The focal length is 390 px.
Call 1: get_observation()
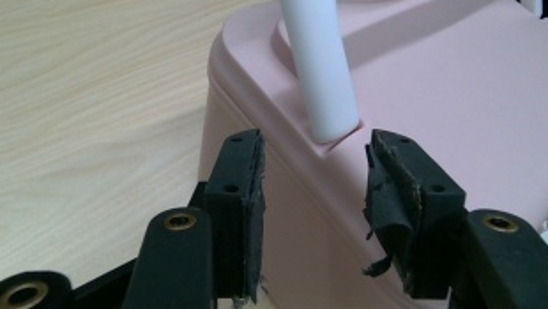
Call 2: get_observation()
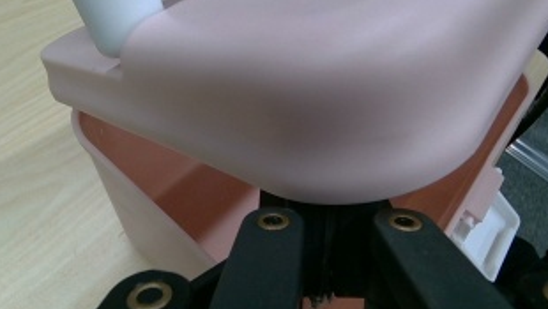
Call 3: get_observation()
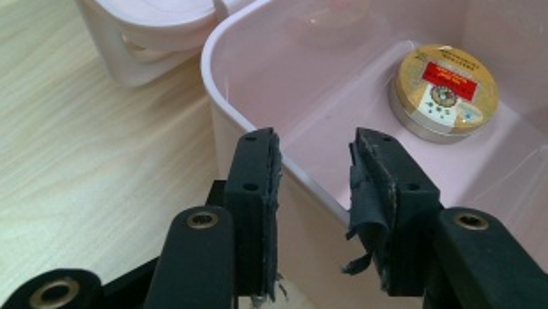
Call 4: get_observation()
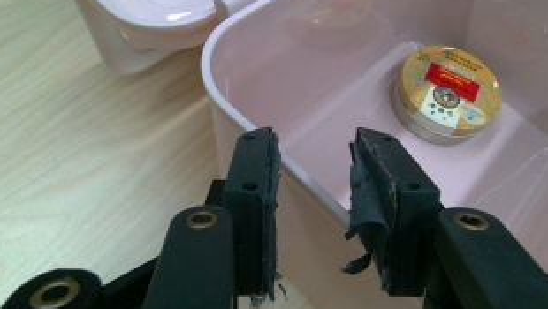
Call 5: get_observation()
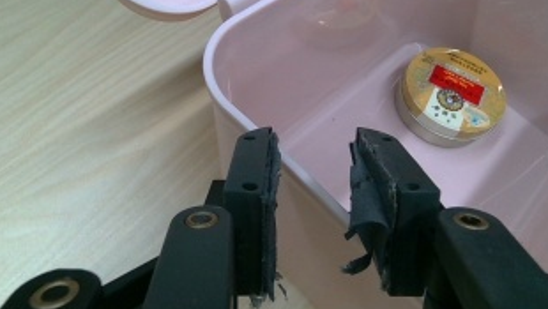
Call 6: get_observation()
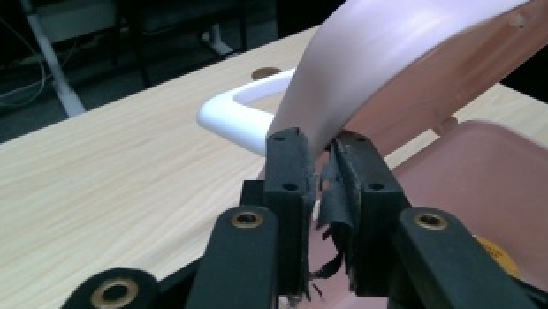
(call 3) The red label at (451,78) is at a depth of ten inches.
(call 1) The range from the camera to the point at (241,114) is seven inches.
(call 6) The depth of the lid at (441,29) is four inches.
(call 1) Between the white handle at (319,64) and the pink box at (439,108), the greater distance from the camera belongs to the pink box.
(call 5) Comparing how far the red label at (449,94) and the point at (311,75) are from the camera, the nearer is the point at (311,75).
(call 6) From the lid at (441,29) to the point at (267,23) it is eighty-seven inches.
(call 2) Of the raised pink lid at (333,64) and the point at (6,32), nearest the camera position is the raised pink lid at (333,64).
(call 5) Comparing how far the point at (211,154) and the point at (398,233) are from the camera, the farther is the point at (211,154).
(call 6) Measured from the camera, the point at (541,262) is twelve inches away.
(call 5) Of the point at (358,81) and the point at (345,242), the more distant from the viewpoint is the point at (358,81).
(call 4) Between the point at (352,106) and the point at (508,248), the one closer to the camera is the point at (508,248).
